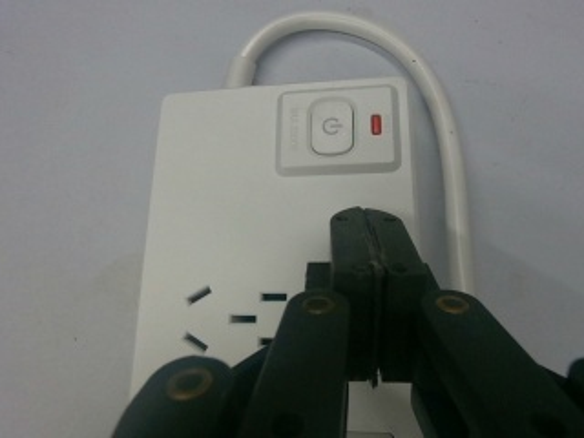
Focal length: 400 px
> How much distance separates the camera from the power button at pixel <329, 128>?
approximately 12.4 cm
> How much distance separates the camera from the lit red indicator at pixel <376, 121>?
approximately 12.3 cm
> Edge to edge, how wide is the power button at pixel <329, 128>?
approximately 1.3 cm
